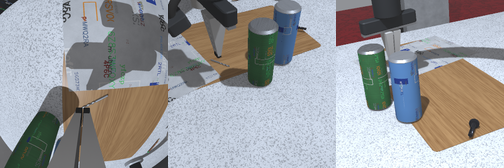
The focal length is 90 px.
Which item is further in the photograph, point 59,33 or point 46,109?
point 46,109

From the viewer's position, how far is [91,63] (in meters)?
0.123

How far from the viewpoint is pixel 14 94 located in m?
0.145

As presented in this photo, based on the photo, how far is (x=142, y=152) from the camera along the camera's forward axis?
0.224m

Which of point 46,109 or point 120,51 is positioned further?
point 46,109

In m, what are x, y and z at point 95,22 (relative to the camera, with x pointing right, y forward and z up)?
(0.015, 0.103, 0.087)

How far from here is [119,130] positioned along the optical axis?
0.168 m

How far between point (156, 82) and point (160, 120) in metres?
0.131

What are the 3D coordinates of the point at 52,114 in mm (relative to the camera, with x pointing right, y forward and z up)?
(-57, 149, -56)

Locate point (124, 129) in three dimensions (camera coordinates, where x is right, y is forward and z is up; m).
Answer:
(0.088, 0.167, -0.101)

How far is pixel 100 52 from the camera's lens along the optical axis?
117 mm

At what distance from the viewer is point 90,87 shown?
13.5cm

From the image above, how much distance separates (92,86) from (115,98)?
0.046 meters

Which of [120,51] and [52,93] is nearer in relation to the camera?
[120,51]

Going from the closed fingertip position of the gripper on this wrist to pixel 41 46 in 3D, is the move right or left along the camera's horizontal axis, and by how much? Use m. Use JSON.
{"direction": "left", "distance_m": 0.064}

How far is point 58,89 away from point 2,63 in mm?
134

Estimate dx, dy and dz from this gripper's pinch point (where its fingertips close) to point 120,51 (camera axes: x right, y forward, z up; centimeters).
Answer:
(5.3, 1.2, 7.9)

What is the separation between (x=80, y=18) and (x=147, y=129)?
0.926 ft

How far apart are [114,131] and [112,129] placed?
11 millimetres

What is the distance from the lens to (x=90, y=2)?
3.61 inches

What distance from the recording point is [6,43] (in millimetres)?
111

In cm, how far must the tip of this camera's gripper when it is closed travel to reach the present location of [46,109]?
8.7

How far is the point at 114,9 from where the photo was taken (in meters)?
0.094

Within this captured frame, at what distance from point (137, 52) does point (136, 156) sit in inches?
15.19
